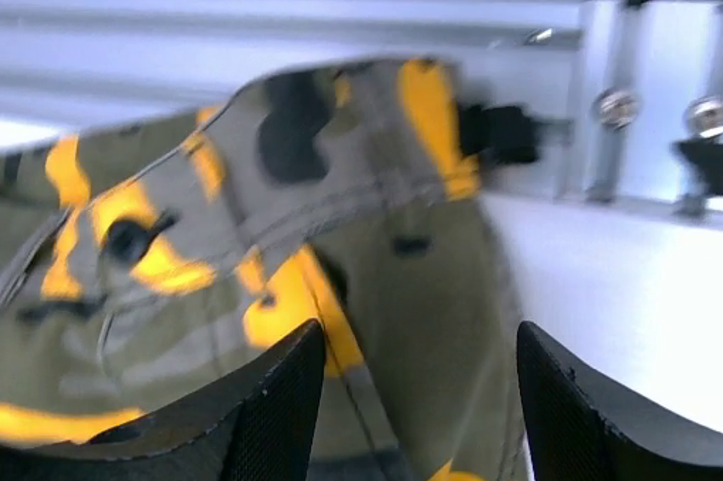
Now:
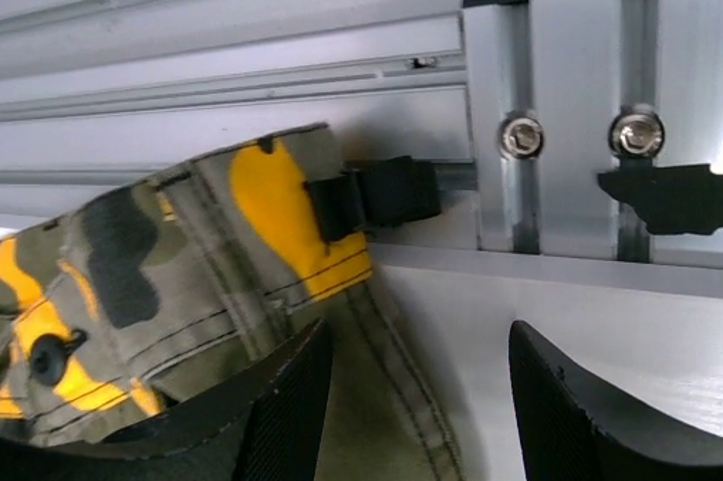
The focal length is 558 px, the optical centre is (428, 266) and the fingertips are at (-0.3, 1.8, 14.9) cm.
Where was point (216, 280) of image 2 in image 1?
[380, 158]
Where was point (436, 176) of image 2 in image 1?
[541, 128]
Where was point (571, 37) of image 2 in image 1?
[671, 36]
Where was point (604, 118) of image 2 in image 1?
[684, 101]
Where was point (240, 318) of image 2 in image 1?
[394, 195]
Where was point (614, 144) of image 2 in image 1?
[687, 121]
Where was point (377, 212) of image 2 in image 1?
[498, 141]
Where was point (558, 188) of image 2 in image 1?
[638, 150]
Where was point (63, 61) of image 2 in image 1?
out of view
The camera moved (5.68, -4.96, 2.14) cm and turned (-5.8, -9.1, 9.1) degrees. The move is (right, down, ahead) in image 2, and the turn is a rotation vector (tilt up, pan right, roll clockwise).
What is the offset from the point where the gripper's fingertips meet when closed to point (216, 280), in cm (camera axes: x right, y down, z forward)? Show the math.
In image 1: (380, 158)
Lens distortion: small
Corrected for the turn = (380, 158) rotated by (5.8, 9.1, -9.1) degrees = (447, 101)
Disparity in x = 447 - 216 = 231 px
Pixels from centre = 447 - 428 = 19 px
Depth = (focal length * move right - pixels from centre * move ahead) / disparity = (558 * 5.68 - 19 * 2.14) / 231 = (3169.44 - 40.66) / 231 = 3128.78 / 231 = 13.5 cm
Right of the camera = (x - centre x) * depth / focal length = (216 - 428) * 13.5 / 558 = -5.1 cm
Down from the camera = (y - centre y) * depth / focal length = (280 - 266) * 13.5 / 558 = 0.3 cm
Offset = (right, down, depth) - fingertips = (-5.1, 0.3, 13.5) - (-0.3, 1.8, 14.9) = (-4.8, -1.5, -1.4) cm
Between the fingers? no
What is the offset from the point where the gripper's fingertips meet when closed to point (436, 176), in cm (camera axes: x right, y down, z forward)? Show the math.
In image 1: (541, 128)
Lens distortion: small
Corrected for the turn = (541, 128) rotated by (5.8, 9.1, -9.1) degrees = (612, 34)
Disparity in x = 612 - 436 = 176 px
Pixels from centre = 612 - 428 = 184 px
Depth = (focal length * move right - pixels from centre * move ahead) / disparity = (558 * 5.68 - 184 * 2.14) / 176 = (3169.44 - 393.76) / 176 = 2775.68 / 176 = 15.8 cm
Right of the camera = (x - centre x) * depth / focal length = (436 - 428) * 15.8 / 558 = 0.2 cm
Down from the camera = (y - centre y) * depth / focal length = (176 - 266) * 15.8 / 558 = -2.5 cm
Offset = (right, down, depth) - fingertips = (0.2, -2.5, 15.8) - (-0.3, 1.8, 14.9) = (0.5, -4.3, 0.9) cm
Between the fingers? no
